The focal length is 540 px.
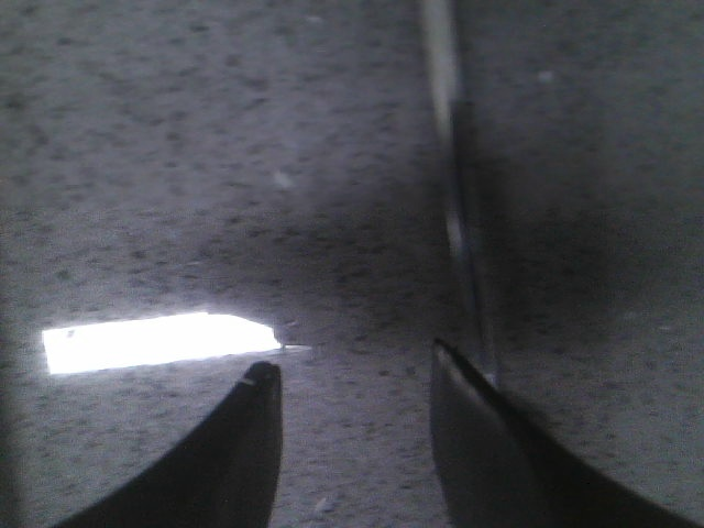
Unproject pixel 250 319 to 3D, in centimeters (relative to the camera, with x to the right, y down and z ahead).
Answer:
(-3.2, 2.2, 17.8)

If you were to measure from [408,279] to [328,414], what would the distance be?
0.053 meters

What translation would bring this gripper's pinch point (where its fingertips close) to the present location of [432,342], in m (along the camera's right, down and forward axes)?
(0.025, -0.002, 0.063)

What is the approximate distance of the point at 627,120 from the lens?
0.562 ft

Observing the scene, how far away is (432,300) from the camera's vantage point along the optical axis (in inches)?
7.00

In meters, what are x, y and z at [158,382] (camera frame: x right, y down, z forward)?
(-0.063, 0.043, 0.180)

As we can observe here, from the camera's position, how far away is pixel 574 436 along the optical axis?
0.604 ft

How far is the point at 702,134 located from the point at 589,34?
0.048 m

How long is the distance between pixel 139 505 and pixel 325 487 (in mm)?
130

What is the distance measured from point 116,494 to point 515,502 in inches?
1.98

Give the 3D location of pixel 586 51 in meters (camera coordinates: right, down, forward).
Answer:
(0.073, -0.062, 0.169)

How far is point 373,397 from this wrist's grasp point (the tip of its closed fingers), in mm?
68

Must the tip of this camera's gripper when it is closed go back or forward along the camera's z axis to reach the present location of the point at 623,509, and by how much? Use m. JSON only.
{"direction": "back", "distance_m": 0.054}

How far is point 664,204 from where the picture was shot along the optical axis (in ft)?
0.573

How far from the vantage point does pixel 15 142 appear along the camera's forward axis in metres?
0.170

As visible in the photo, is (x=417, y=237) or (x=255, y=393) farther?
(x=417, y=237)

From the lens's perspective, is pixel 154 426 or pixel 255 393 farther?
pixel 154 426

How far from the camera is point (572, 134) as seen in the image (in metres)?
0.172

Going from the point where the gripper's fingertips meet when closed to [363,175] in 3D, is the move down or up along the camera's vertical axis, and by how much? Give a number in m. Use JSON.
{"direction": "up", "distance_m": 0.056}

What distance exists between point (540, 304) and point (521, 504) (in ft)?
0.397

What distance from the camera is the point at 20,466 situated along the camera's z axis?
0.601 feet

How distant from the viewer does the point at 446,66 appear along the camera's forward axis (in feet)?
0.551

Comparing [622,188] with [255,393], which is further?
[622,188]

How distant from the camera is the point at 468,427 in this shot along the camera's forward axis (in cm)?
8.9

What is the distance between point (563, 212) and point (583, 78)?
4.2 cm
